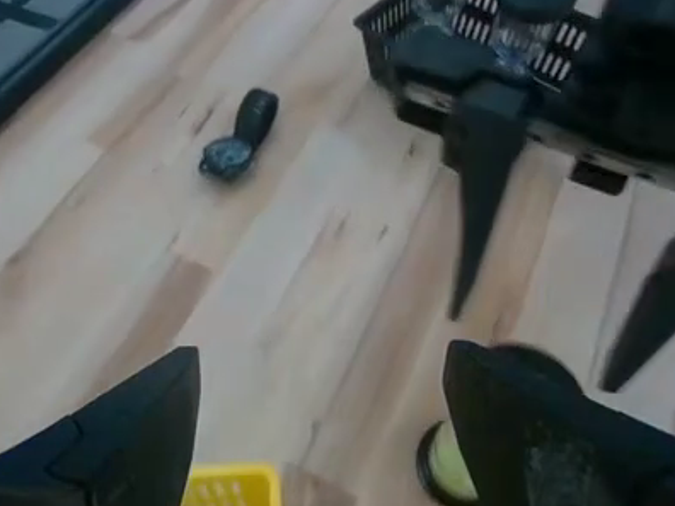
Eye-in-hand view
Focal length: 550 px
**Question:** How much more distant from the viewpoint is pixel (667, 14) than pixel (590, 494)? Use mm. Number only.
**Answer:** 96

**Question:** Which is further off, pixel (594, 505) or pixel (154, 242)?
**Answer:** pixel (154, 242)

**Question:** Camera-to-pixel (99, 327) range? Use mm. Number only.
**Answer:** 318

**Question:** Answer this for the image: pixel (288, 399) closer to the camera than pixel (461, 391)? (yes/no)
**Answer:** No

**Question:** How far apart are pixel (590, 494) and pixel (667, 14) in real space, point to point? Use mm. Number only.
**Answer:** 148

